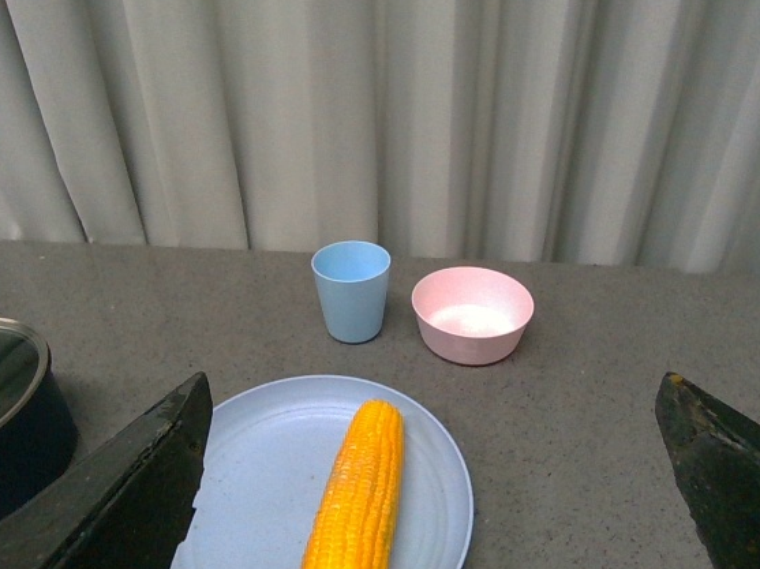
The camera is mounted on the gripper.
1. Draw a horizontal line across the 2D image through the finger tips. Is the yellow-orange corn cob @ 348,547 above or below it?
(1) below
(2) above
(1)
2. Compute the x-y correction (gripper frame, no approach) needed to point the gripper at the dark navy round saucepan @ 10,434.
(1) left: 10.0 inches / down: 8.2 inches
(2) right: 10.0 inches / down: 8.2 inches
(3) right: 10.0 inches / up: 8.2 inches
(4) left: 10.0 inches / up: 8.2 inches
(1)
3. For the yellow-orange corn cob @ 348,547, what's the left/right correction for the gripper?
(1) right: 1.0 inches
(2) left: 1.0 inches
(2)
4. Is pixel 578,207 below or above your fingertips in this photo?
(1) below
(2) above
(2)
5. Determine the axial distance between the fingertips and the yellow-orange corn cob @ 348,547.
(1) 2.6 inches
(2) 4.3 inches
(2)
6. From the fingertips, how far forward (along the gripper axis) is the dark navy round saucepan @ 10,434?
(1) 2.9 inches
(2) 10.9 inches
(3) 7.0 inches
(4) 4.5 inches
(3)
